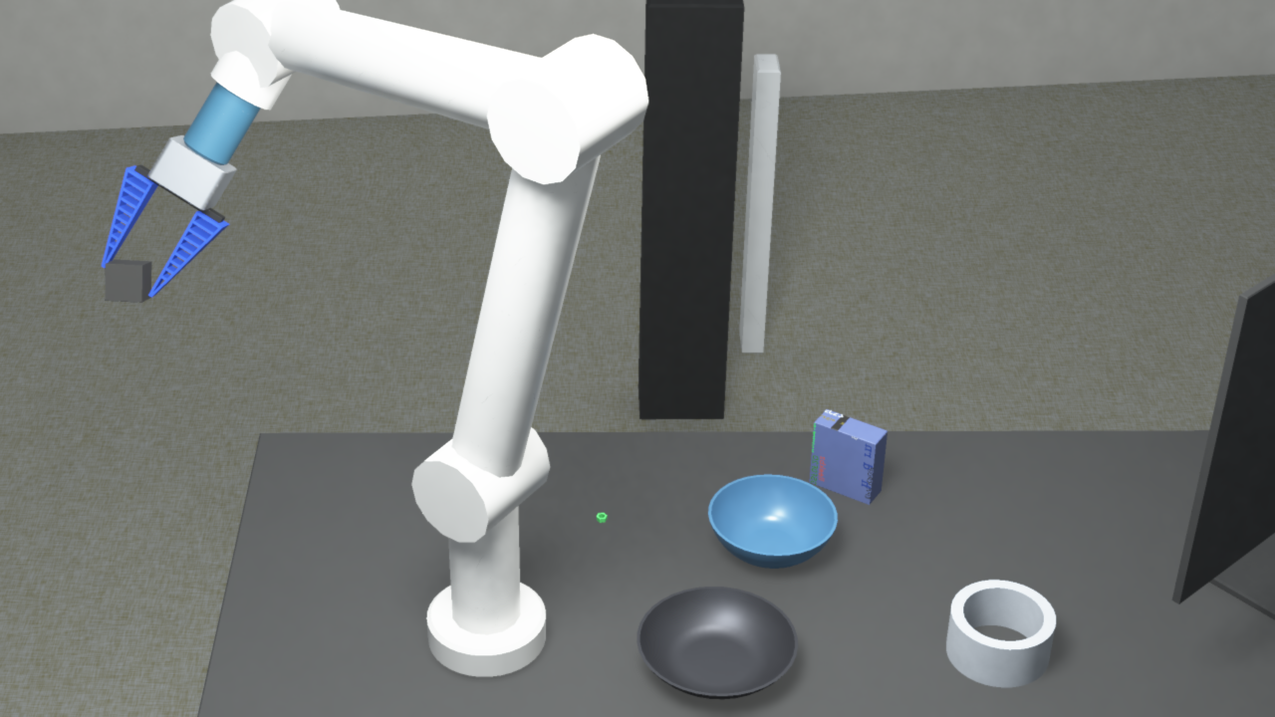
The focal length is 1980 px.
depth check: the bowl @ (717, 641) vs the point at (1198, 437), which is farther Answer: The point at (1198, 437) is the more distant one.
depth check: the box @ (848, 456) vs the point at (1218, 271), which is farther Answer: The point at (1218, 271) is the more distant one.
depth check: the point at (646, 653) vs the point at (982, 299), which is farther Answer: The point at (982, 299) is the more distant one.
depth check: the cube @ (127, 281) vs the point at (803, 418), which is farther Answer: The point at (803, 418) is the more distant one.
Estimate the distance from the camera to the point at (1023, 609). Measure in m. A rough figure will do. Answer: 1.9 meters.
Give the depth of the point at (504, 604) relative to the camera. Measure in m. A rough figure will do. Answer: 1.8 meters, roughly.
